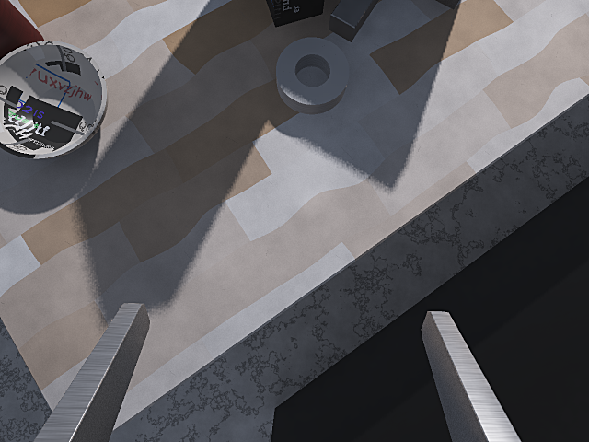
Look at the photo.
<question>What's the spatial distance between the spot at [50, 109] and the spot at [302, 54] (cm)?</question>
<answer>23.8</answer>
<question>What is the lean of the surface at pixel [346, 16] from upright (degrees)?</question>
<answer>89</answer>
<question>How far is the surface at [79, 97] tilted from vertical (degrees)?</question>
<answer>90</answer>
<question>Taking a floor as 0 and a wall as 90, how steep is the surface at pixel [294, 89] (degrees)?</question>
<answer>0</answer>
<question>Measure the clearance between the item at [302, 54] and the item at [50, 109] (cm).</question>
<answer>14.6</answer>
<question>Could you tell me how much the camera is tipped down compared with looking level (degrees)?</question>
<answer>81</answer>
